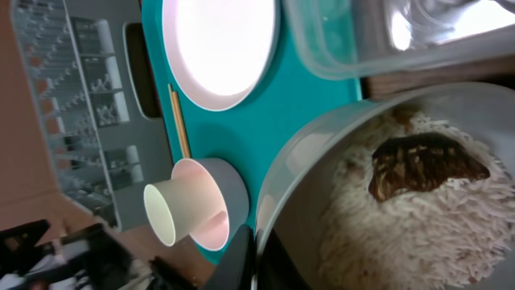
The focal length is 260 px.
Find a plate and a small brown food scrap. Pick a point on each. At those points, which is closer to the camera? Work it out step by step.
Plate: at (220, 33), depth ≈ 28.7 cm
Small brown food scrap: at (421, 159), depth ≈ 11.1 cm
Compare the depths: 11.1 < 28.7
Closer: small brown food scrap
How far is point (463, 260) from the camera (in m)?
0.106
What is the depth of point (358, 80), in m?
0.196
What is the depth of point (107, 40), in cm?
38.6
